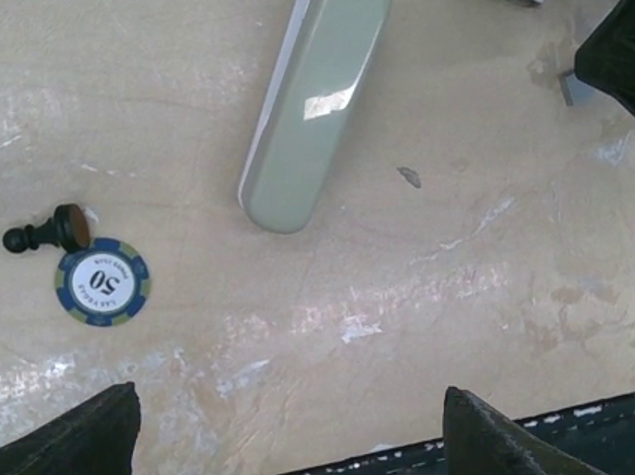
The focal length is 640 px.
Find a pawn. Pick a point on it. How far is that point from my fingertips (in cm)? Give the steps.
Where the fingertips would meet: pixel (290, 401), depth ≈ 14.8 cm
Pawn: pixel (66, 230), depth ≈ 25.8 cm
Ahead = object depth − fingertip depth = 25.8 − 14.8 = 11.0 cm
Right of the fingertips ≈ -9.6 cm
Down from the fingertips ≈ -5.0 cm
Distance = √(ahead² + right² + down²) = √(11.0² + (-9.6)² + (-5.0)²) = 15.4 cm
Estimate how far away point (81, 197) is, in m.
0.27
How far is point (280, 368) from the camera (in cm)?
31.5
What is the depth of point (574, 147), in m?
0.33
